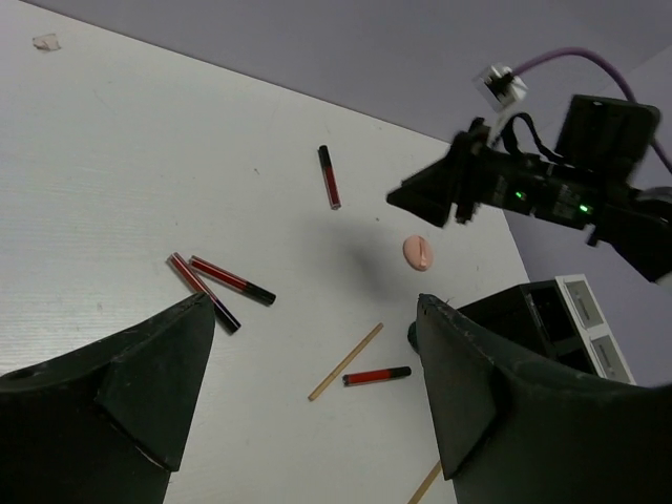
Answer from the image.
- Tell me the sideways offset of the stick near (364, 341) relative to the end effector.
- 5.1 cm right.
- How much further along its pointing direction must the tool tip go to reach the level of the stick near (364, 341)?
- 17.0 cm.
